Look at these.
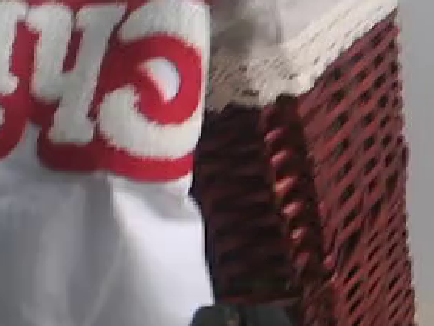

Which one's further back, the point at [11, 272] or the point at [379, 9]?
the point at [379, 9]
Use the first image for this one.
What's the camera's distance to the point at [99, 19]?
around 33.0 centimetres
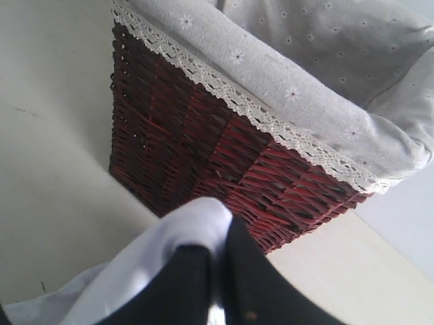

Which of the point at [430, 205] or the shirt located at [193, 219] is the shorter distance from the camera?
the shirt located at [193, 219]
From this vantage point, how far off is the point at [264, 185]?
around 32.4 centimetres
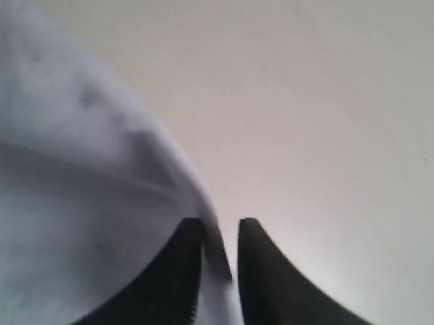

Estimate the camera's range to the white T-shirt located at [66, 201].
around 16.5 centimetres
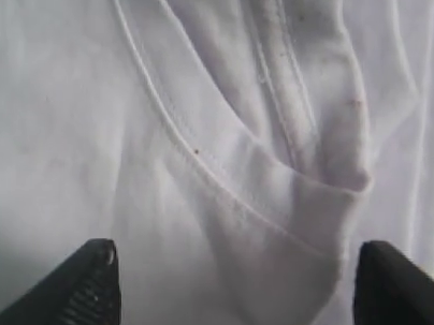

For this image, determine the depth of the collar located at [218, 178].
around 16.0 centimetres
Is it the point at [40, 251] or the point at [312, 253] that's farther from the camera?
the point at [40, 251]
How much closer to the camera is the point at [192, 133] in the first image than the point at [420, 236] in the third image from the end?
25.3 centimetres
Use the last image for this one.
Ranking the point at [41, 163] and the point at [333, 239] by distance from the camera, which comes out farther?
the point at [41, 163]
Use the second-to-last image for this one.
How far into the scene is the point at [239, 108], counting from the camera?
around 21.9 centimetres
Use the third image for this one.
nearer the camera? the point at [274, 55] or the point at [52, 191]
the point at [52, 191]
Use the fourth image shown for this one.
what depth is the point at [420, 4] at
around 14.7 centimetres
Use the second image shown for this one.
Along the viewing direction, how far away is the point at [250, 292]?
around 7.2 centimetres
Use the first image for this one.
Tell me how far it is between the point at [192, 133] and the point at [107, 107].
around 3.6 centimetres
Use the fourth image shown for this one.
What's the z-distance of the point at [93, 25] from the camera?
around 17.3 centimetres
